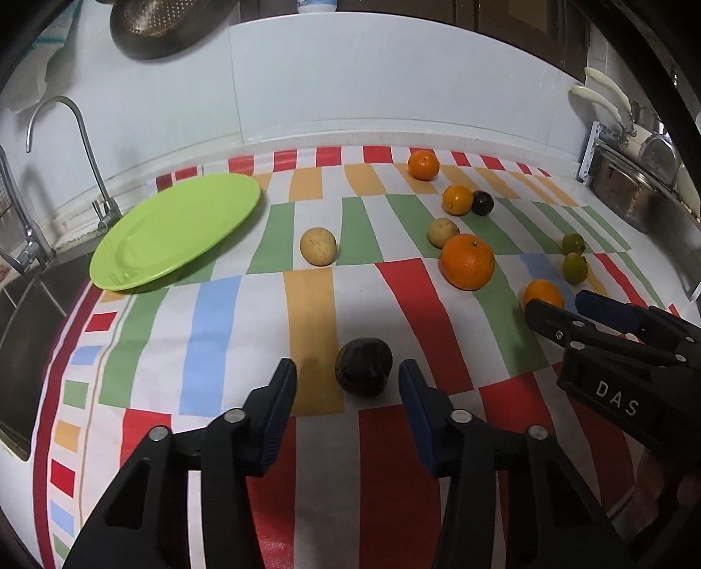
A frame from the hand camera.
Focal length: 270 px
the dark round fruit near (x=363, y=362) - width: 2.6 centimetres.
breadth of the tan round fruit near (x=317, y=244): 2.7 centimetres.
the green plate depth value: 25.7 centimetres.
